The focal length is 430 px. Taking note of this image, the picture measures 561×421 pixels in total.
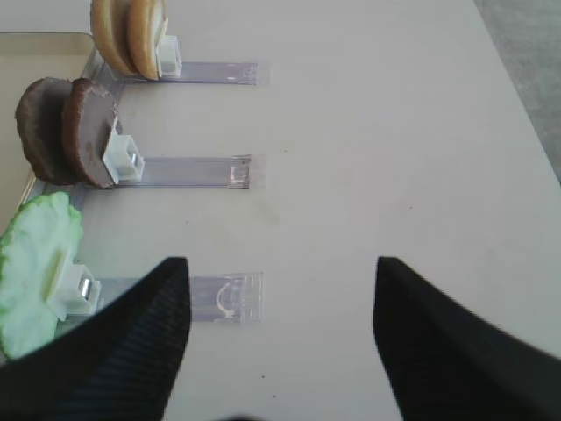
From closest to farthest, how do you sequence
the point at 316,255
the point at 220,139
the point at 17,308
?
the point at 17,308
the point at 316,255
the point at 220,139

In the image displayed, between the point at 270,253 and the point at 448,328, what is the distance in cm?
28.1

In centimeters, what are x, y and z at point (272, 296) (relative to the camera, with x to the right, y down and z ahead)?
(-0.8, 7.8, 33.6)

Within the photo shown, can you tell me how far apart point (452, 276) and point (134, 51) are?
1.186 ft

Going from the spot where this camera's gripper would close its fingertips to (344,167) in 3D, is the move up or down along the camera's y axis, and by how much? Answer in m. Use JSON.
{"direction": "up", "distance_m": 0.052}

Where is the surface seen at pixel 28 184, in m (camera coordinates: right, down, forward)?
(-0.234, -0.010, 0.396)

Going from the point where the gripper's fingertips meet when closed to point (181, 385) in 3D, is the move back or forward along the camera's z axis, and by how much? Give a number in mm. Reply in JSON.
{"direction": "forward", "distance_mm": 173}

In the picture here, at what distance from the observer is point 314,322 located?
0.324m

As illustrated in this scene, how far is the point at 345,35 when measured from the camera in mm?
543

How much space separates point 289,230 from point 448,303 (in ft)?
0.922

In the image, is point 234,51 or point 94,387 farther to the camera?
point 234,51

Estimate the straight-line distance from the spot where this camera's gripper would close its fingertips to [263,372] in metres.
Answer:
0.205

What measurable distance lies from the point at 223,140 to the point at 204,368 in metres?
0.222

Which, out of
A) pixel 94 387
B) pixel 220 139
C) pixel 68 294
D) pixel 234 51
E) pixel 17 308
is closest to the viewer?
pixel 94 387

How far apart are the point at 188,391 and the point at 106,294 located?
0.101 metres

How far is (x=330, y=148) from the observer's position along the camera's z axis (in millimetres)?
429

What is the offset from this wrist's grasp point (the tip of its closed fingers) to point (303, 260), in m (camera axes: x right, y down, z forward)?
(0.018, 0.028, 0.232)

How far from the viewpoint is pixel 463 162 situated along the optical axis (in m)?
0.418

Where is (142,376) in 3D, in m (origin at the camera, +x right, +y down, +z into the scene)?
(-0.028, 0.036, 0.086)

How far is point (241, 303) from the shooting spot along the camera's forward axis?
1.087 ft

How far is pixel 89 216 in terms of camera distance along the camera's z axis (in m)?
0.379

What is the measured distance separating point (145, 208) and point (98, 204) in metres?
0.042

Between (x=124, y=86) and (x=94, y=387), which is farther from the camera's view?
(x=124, y=86)

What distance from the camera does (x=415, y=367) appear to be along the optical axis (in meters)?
0.092

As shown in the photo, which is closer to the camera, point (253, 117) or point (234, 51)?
point (253, 117)

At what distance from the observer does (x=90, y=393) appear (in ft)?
0.206

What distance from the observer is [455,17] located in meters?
0.569
